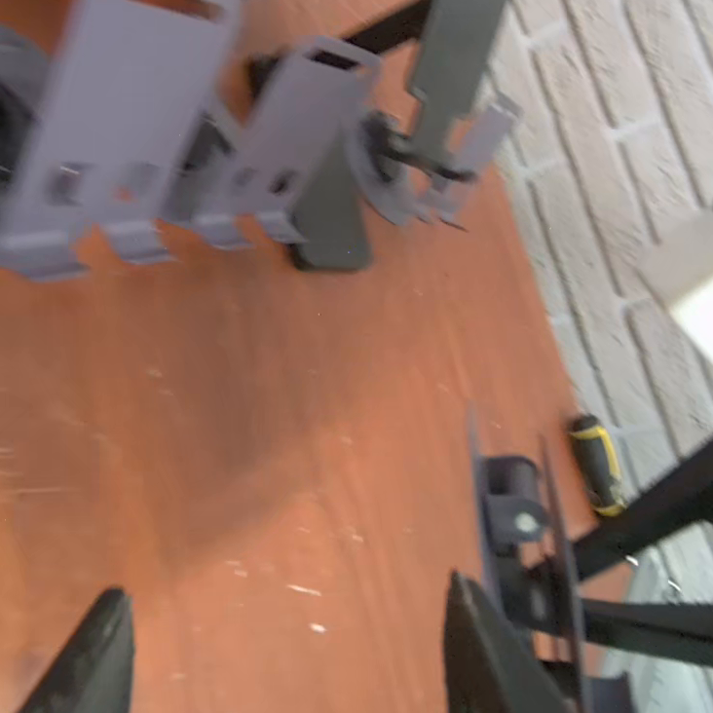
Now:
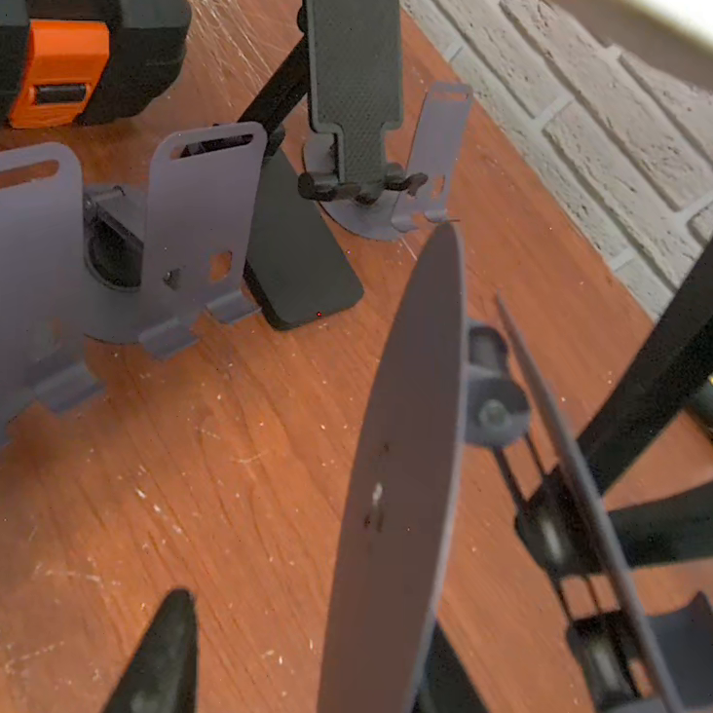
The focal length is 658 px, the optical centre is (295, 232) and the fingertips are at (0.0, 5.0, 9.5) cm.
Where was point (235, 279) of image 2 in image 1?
[285, 200]
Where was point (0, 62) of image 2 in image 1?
out of view
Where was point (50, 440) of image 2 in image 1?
[83, 285]
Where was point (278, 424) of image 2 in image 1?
[278, 354]
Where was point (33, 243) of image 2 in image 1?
[179, 83]
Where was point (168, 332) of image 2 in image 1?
[220, 226]
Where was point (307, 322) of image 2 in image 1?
[319, 270]
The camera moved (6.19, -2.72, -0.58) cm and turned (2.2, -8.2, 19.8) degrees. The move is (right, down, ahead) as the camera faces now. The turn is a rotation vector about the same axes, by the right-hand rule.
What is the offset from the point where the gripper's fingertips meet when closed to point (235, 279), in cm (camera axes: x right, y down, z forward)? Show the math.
Match in image 1: (285, 200)
Lens distortion: small
Without the rotation = (285, 200) rotated by (-2.2, 8.2, -19.8) degrees = (372, 214)
Shift in x = 372 − 235 = 137 px
Pixels from centre = 372 − 295 = 77 px
Depth = (focal length × move right − pixels from centre × move ahead) ÷ shift = (658 × 6.19 − 77 × (-0.58)) ÷ 137 = (4073.02 − (-44.66)) ÷ 137 = 4117.68 ÷ 137 = 30.1 cm
Right of the camera ≈ -2.8 cm
Down from the camera ≈ 2.0 cm
Offset = (right, down, depth) − fingertips = (-2.8, 2.0, 30.1) − (0.0, 5.0, 9.5) = (-2.8, -3.0, 20.6) cm
Would the fingertips close on that exact spot? no
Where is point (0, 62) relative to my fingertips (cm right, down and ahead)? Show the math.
Match in image 1: out of view, so can't triangulate
Depth by eye ≈ 25.8 cm
Right of the camera ≈ -11.6 cm
Down from the camera ≈ -6.2 cm
Offset = (right, down, depth) − fingertips = (-11.6, -6.2, 25.8) − (0.0, 5.0, 9.5) = (-11.6, -11.2, 16.3) cm
Would the fingertips close on that exact spot? no
